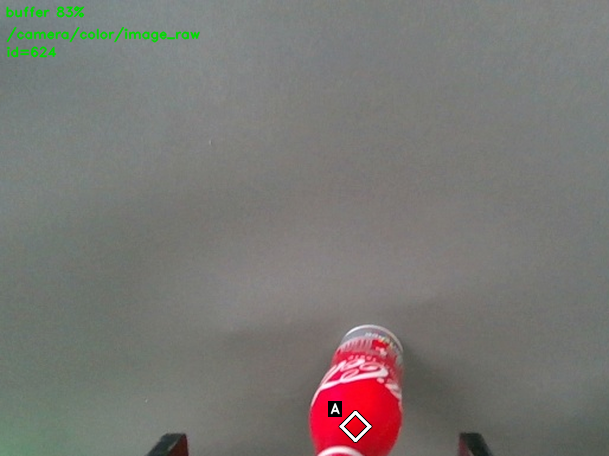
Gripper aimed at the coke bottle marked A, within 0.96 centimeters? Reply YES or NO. NO
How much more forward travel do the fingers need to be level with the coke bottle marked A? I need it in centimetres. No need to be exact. About 5 centimeters, forward only.
